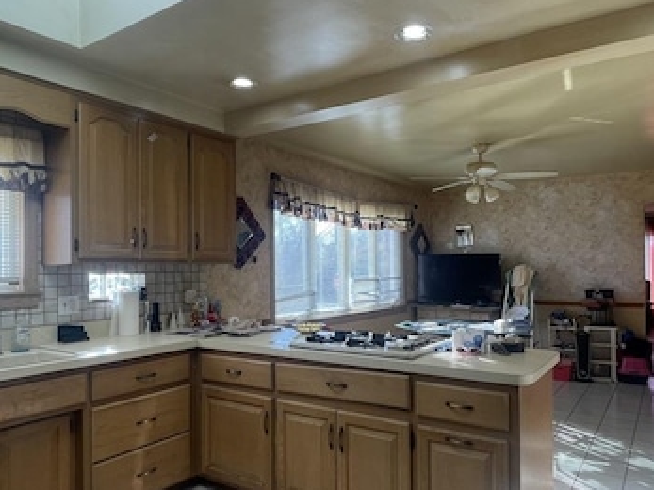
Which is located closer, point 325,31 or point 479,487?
point 479,487

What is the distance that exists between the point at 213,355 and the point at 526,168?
14.2 ft

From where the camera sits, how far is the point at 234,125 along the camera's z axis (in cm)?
366

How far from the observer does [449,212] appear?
23.4 feet

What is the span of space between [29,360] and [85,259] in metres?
0.60

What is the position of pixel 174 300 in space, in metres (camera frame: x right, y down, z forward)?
(-1.07, 0.40, 3.61)

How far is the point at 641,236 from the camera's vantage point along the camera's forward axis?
5698mm

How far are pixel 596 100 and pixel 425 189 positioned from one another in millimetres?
3695

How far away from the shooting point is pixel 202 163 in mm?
3481

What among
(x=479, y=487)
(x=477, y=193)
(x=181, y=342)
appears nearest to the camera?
(x=479, y=487)

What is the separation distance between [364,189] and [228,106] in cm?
262

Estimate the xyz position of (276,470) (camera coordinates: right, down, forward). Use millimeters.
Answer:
(-259, 1195, 2619)

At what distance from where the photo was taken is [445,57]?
263 cm

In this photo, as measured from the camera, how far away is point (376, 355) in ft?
7.52

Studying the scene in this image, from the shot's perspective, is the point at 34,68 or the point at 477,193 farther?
the point at 477,193

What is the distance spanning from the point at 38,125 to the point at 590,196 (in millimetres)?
5759

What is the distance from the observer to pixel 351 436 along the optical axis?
234cm

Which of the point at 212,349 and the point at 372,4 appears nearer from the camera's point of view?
the point at 372,4

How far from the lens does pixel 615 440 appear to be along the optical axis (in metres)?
3.60

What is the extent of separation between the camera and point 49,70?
277 cm

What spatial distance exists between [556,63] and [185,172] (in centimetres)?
231

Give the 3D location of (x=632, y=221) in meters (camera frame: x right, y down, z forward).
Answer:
(3.66, -0.27, 5.71)

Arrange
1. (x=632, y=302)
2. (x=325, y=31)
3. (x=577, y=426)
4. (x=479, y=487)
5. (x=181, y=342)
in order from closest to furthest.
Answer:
(x=479, y=487)
(x=325, y=31)
(x=181, y=342)
(x=577, y=426)
(x=632, y=302)
